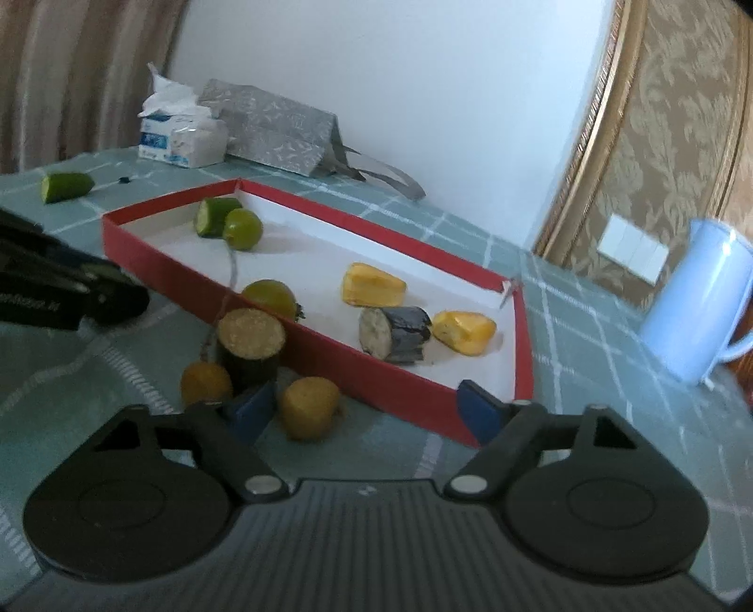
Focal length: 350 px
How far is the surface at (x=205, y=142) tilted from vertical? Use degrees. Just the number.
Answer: 2
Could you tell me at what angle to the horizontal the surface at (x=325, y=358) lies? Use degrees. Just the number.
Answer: 87
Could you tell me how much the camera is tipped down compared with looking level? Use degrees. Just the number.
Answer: 30
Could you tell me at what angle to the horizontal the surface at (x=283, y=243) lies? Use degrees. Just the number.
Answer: 1
